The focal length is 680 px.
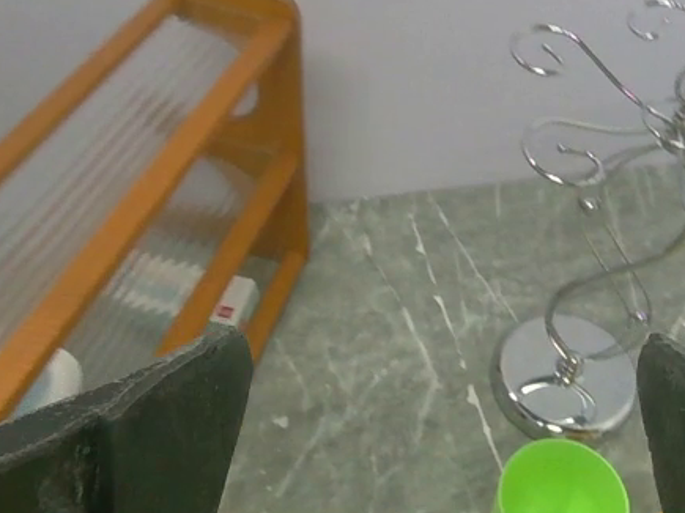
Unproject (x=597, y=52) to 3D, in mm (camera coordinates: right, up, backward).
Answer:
(284, 229, -722)

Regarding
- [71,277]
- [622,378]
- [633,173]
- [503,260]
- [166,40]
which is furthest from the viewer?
[633,173]

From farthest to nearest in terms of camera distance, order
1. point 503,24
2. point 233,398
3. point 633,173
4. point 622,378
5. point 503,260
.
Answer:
point 633,173
point 503,260
point 503,24
point 622,378
point 233,398

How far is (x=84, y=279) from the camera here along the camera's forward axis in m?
0.364

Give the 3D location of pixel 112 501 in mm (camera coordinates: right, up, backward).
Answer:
(-31, -33, -99)

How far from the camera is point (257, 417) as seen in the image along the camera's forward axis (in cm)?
63.2

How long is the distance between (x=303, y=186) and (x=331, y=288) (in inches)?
4.84

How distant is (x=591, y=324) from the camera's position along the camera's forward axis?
66.8cm

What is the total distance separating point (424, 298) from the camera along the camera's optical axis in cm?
72.0

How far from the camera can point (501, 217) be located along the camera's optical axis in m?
0.798

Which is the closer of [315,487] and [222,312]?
[315,487]

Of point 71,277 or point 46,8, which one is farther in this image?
point 46,8

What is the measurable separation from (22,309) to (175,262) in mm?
276

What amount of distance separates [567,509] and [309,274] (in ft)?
1.231

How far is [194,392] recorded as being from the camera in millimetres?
125

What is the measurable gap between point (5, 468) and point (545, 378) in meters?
0.605

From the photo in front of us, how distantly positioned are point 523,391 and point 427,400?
0.092 meters

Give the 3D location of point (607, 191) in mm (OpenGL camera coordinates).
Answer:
(340, 84, -832)

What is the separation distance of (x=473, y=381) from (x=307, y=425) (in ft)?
0.531

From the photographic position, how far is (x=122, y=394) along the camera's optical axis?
0.109 m

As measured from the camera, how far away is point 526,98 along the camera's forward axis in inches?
29.76

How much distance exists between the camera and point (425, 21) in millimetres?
667

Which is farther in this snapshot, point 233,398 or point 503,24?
point 503,24
